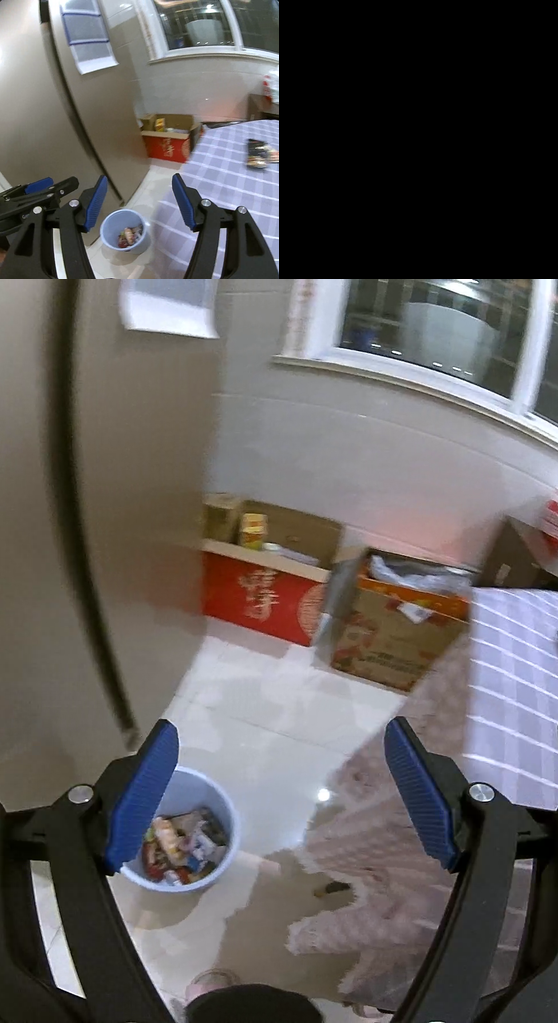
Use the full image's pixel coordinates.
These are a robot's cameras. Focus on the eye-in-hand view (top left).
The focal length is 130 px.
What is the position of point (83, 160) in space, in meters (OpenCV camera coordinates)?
(-0.285, 0.104, 0.619)

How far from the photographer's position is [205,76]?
2.850 ft

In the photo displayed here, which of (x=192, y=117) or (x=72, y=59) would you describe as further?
(x=192, y=117)

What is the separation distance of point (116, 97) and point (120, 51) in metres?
0.715

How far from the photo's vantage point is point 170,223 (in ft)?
0.516

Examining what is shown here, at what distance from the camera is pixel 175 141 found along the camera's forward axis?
3.607 feet

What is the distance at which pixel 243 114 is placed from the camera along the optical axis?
2.728ft

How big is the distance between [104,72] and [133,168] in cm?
70.1

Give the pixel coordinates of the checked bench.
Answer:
(223, 193)

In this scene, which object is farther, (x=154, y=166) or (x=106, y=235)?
(x=154, y=166)

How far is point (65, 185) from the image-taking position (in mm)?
132

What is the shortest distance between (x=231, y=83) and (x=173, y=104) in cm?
57.6

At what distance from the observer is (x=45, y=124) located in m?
0.438

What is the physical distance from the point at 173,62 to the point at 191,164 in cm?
100.4

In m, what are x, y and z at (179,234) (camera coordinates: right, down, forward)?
(0.054, 0.127, 0.137)

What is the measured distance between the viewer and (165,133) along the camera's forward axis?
110.4 cm

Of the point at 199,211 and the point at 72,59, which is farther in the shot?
the point at 72,59

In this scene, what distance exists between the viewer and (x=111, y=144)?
781 millimetres
